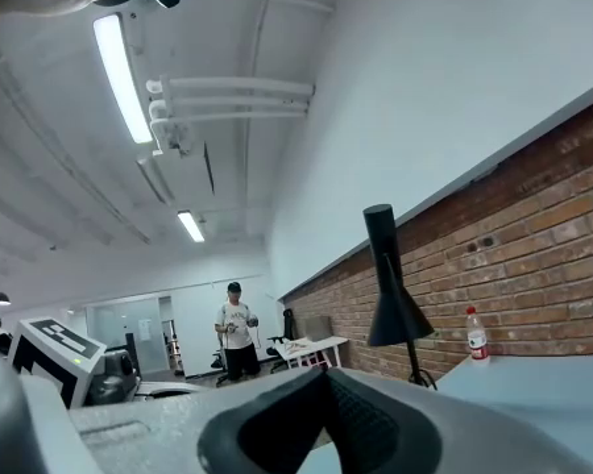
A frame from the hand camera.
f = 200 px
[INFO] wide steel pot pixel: Not visible.
[INFO] pixel of the lamp: 394,298
[INFO] direct distance the point at 434,349–the point at 193,289 (inches): 185.5
[INFO] distance camera to the point at 444,332 (inches): 27.1
